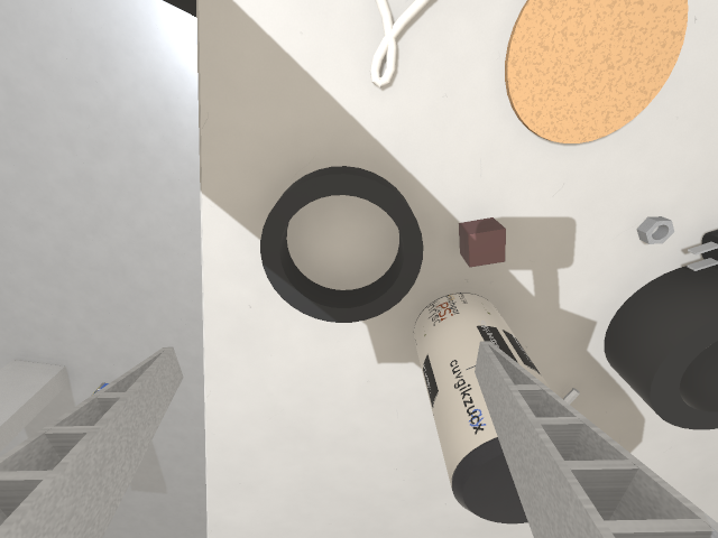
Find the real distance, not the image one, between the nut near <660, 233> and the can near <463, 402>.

183 millimeters

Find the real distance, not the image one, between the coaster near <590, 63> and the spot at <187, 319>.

1307 millimeters

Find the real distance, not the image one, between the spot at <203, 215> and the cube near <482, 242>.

178 millimeters

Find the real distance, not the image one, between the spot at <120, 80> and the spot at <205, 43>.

960 millimeters

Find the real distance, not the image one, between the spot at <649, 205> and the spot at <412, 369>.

200 millimeters

